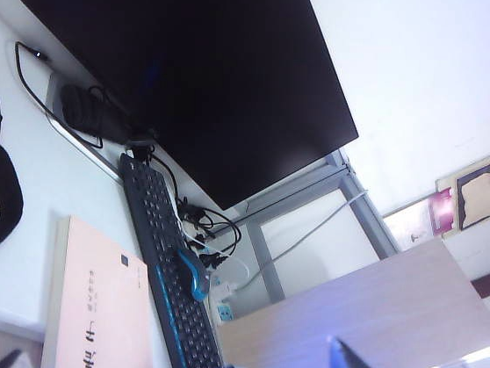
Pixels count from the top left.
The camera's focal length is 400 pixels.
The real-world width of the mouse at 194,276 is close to 4.8 cm.
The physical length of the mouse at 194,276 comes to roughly 8.6 cm.
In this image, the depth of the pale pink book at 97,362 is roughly 41.7 cm.
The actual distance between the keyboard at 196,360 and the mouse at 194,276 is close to 12.9 cm.
